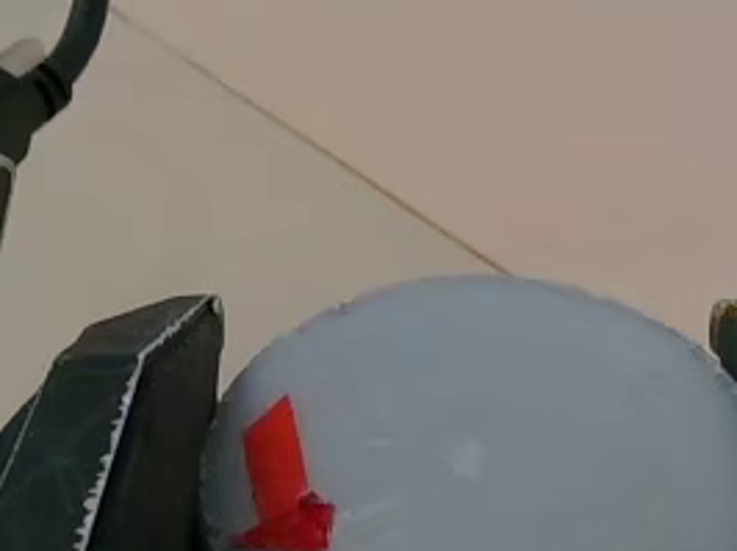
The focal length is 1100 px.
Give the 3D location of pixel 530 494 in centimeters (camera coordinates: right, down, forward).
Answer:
(1.2, 1.6, 8.2)

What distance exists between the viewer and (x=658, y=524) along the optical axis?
0.080m

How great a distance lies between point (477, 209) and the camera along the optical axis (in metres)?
0.426

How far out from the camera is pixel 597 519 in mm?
80

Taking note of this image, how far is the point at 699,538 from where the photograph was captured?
79 mm

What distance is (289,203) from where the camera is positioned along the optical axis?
17.01 inches

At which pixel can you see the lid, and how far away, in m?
(486, 502), 0.082 m

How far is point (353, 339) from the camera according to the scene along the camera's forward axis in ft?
0.315

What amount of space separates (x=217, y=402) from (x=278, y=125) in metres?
0.402

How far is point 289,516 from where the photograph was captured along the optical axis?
0.081 metres

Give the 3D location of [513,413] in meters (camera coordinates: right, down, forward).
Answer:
(0.012, 0.011, 0.089)

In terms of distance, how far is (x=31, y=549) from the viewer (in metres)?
0.064
